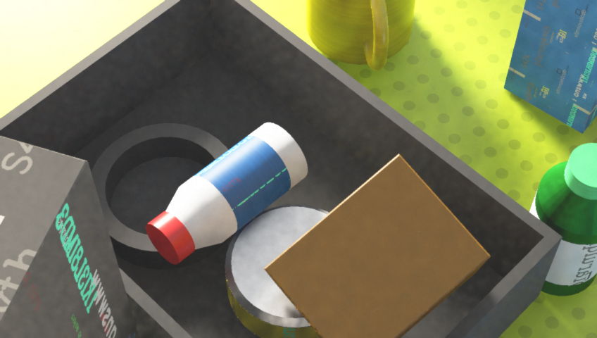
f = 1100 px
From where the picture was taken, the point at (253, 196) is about 66.9 cm away.
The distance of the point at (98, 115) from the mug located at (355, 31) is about 18.7 cm.
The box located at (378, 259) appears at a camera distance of 56.7 cm.
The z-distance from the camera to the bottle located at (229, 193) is 66.1 cm.
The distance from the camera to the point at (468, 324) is 60.6 cm.
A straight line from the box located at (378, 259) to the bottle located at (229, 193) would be 12.9 cm long.
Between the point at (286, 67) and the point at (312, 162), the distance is 6.7 cm.
